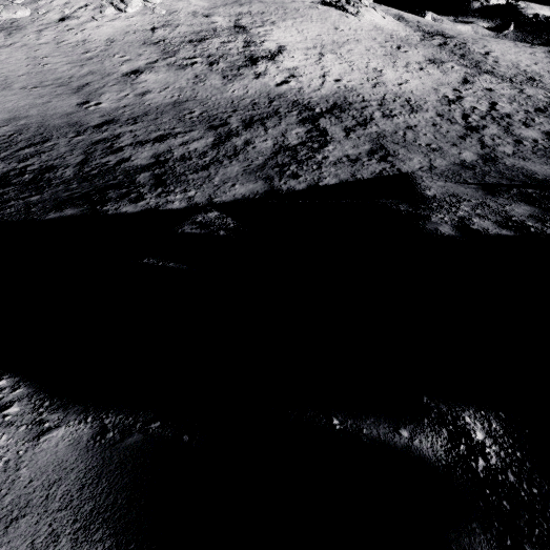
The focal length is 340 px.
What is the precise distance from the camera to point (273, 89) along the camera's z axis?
16.9 metres

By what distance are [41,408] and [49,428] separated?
0.16 meters

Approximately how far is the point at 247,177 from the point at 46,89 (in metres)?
12.5

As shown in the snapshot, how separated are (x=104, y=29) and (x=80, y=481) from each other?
90.9 feet

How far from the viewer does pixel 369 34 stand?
3112 centimetres

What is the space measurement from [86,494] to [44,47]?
25.2 meters

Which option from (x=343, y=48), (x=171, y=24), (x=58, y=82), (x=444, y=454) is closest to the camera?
(x=444, y=454)

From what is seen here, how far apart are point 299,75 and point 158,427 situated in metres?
21.5

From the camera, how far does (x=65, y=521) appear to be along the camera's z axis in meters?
1.20

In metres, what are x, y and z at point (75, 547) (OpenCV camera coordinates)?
(-0.68, 0.92, 1.13)

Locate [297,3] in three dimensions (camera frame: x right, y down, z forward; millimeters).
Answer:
(2104, -26528, 32722)

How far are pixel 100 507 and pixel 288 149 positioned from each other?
11131 mm

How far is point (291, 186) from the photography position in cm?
859

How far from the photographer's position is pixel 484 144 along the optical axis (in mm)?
12231

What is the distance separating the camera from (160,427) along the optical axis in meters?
1.64

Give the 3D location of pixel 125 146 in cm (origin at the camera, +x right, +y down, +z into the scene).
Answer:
(-489, -420, 1082)

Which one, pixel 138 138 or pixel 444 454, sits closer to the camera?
pixel 444 454

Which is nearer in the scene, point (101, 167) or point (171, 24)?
point (101, 167)

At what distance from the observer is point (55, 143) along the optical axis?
10.8m

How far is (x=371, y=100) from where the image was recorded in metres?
16.7

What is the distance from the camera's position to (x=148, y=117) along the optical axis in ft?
43.0

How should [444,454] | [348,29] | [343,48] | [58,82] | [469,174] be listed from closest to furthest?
1. [444,454]
2. [469,174]
3. [58,82]
4. [343,48]
5. [348,29]
